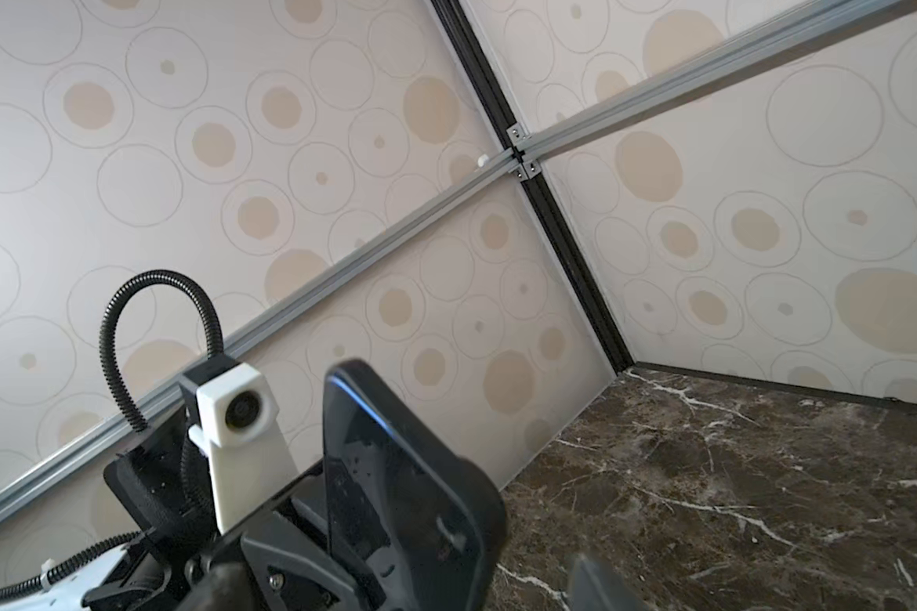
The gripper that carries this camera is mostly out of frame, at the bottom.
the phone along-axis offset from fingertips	56 mm
